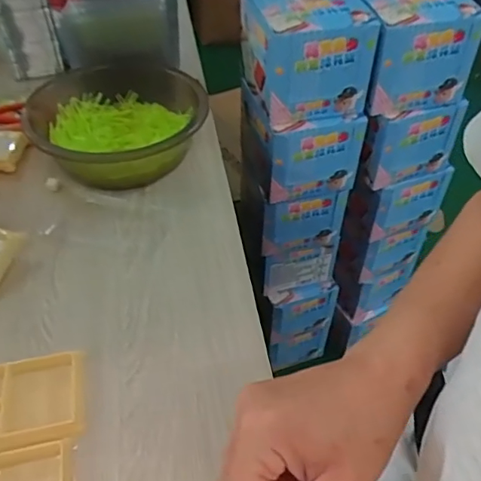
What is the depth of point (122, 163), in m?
0.609
